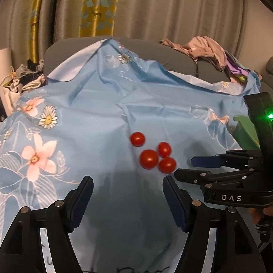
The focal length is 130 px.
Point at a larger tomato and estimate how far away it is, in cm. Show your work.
Location: (149, 159)
Endpoints: (148, 149), (148, 169)
Size in the image = 169 - 149 = 20 px
True size: about 3.2 cm
Distance = focal length * true size / size in the image = 130 * 3.2 / 20 = 20.8 cm
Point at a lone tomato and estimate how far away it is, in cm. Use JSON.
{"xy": [137, 139], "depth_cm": 23.2}
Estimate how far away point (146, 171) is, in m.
0.20
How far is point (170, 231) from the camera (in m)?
0.14
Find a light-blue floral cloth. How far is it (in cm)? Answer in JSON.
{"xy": [92, 117], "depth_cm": 24.4}
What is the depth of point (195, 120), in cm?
33.4
